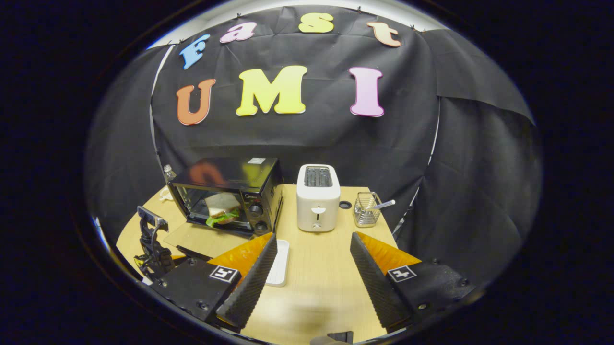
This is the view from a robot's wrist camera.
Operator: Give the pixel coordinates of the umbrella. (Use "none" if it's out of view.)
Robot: none
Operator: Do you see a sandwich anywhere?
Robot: Yes
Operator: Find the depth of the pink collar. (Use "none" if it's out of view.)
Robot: none
